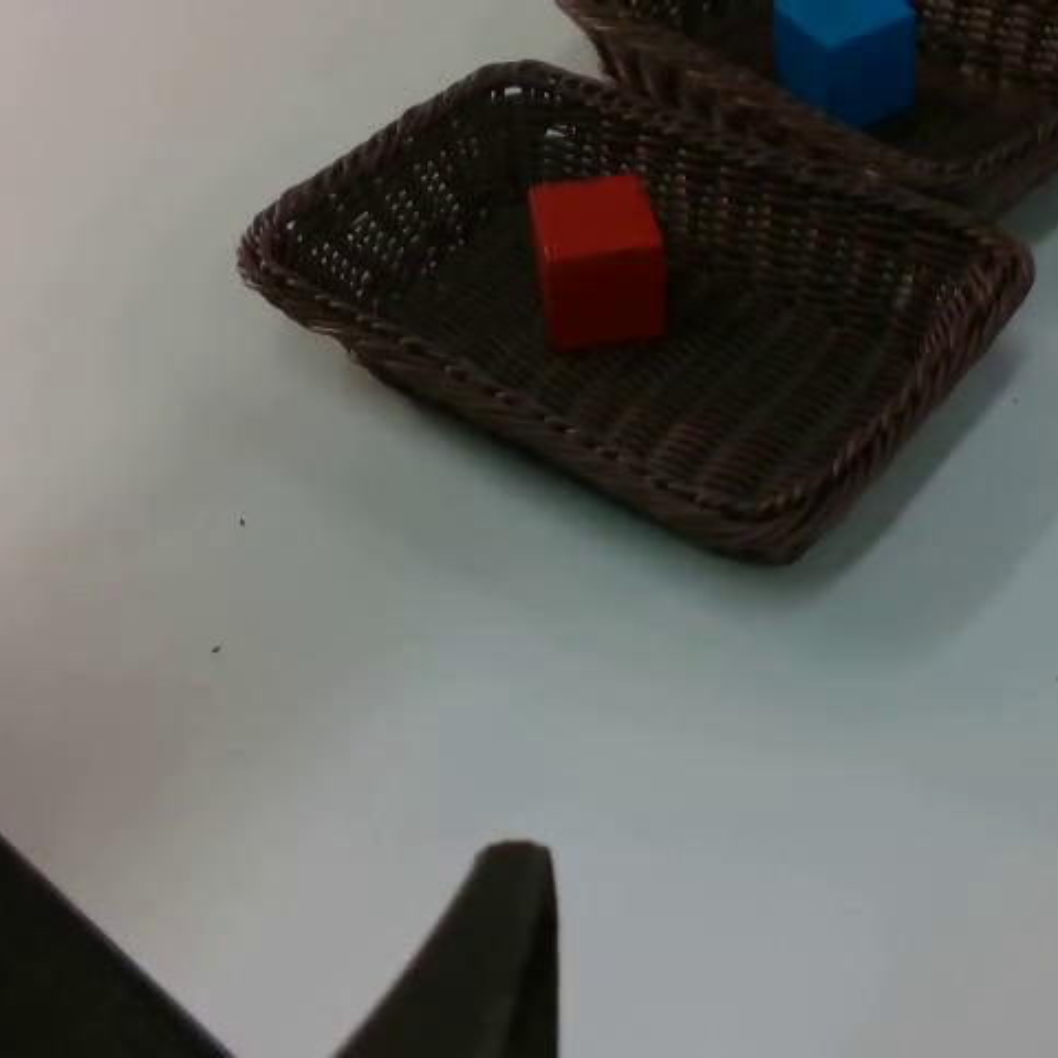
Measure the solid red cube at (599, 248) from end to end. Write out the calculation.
True size ≈ 6.8 cm
Edge pixels: (590, 182), (613, 343)
Size in pixels = √((613 - 590)² + (343 - 182)²) = 163 px
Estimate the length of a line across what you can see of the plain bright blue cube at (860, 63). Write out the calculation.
True size ≈ 6.6 cm
Edge pixels: (776, 63), (915, 63)
Size in pixels = 915 - 776 = 139 px
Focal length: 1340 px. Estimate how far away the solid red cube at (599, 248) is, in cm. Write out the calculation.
Depth = focal length × true size / size in pixels = 1340 × 6.8 / 163 = 55.9 cm
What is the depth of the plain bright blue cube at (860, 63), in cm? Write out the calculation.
Depth = focal length × true size / size in pixels = 1340 × 6.6 / 139 = 63.6 cm
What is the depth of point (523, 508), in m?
0.537
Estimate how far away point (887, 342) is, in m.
0.565
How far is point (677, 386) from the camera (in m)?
0.560
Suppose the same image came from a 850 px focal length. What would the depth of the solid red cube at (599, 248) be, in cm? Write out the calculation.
Depth = focal length × true size / size in pixels = 850 × 6.8 / 163 = 35.5 cm
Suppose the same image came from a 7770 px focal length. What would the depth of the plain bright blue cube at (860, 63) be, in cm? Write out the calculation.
Depth = focal length × true size / size in pixels = 7770 × 6.6 / 139 = 368.9 cm
